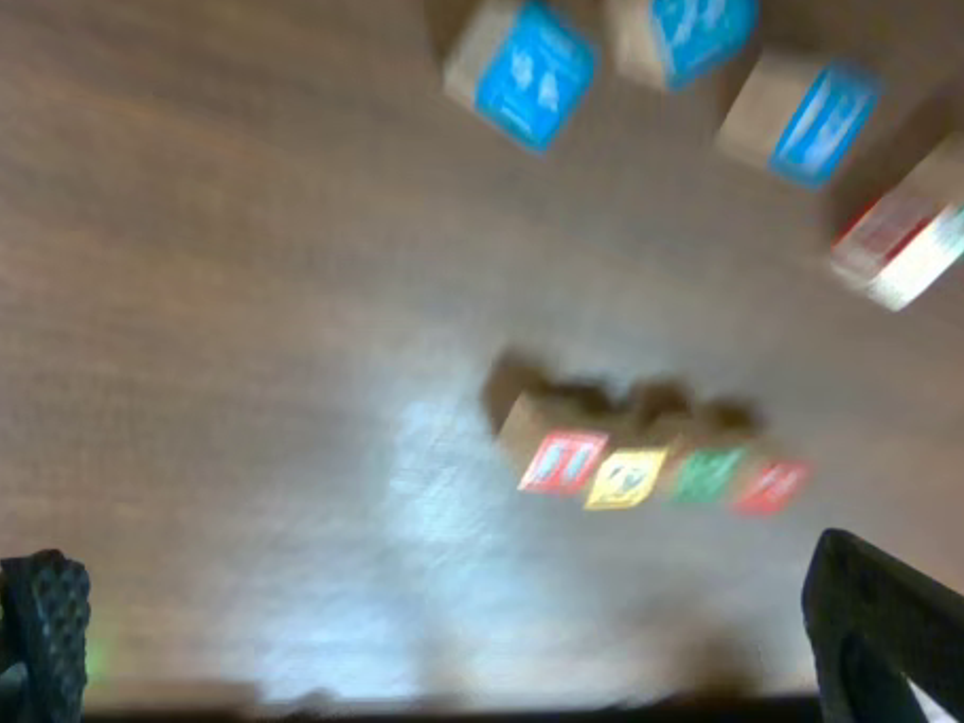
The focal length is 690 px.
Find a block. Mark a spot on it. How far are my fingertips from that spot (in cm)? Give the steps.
Where the fingertips would meet: pixel (417, 586), depth ≈ 9.5 cm
Block: pixel (520, 68), depth ≈ 20.3 cm
Ahead = object depth - fingertip depth = 20.3 - 9.5 = 10.8 cm
Right of the fingertips ≈ 2.9 cm
Down from the fingertips ≈ -11.4 cm
Straight-line distance = √(ahead² + right² + down²) = √(10.8² + 2.9² + (-11.4)²) = 16.0 cm
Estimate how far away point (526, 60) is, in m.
0.201
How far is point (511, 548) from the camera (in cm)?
36.0
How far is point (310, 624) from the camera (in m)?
0.347
